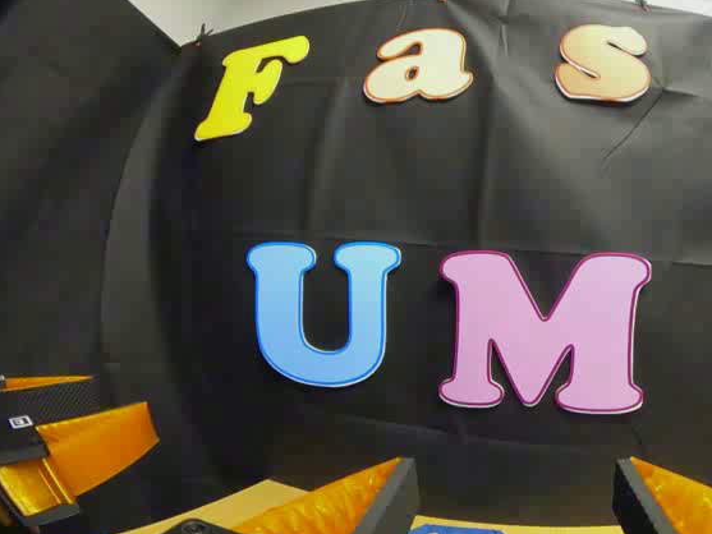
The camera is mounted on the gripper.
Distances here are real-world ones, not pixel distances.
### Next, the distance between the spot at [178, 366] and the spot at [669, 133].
121.1 cm.

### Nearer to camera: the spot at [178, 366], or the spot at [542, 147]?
The spot at [542, 147].

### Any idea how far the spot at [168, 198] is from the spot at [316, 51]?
51.6 cm.

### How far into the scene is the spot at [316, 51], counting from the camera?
87.8 cm.

